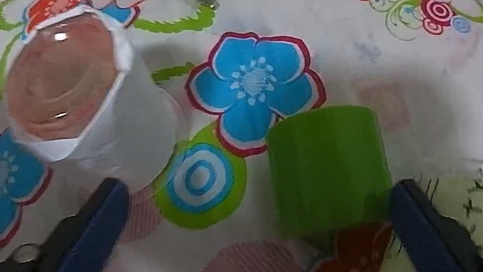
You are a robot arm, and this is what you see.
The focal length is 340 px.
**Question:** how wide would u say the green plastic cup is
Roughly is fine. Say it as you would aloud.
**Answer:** five centimetres

